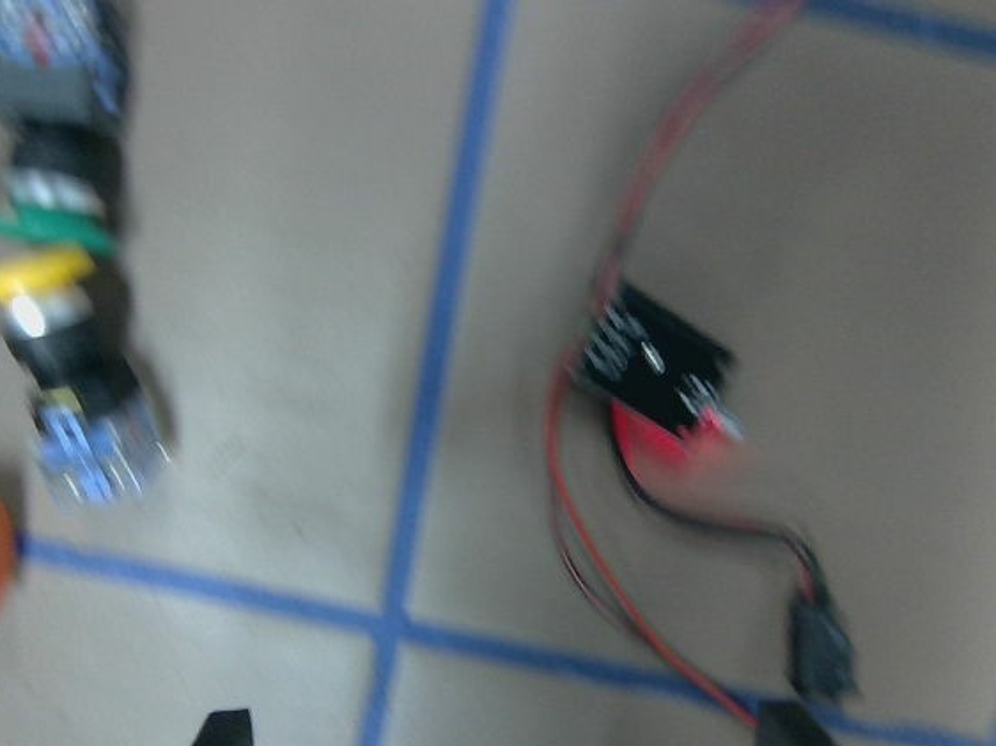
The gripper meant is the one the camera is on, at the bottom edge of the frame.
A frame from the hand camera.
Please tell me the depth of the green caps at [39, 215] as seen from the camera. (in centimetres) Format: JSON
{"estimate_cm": 28.3}
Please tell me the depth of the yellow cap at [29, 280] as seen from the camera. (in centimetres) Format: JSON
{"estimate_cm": 27.9}
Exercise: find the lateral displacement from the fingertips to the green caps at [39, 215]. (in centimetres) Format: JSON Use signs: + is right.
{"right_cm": -14.9}
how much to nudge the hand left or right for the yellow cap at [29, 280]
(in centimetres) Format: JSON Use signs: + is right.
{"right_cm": -15.0}
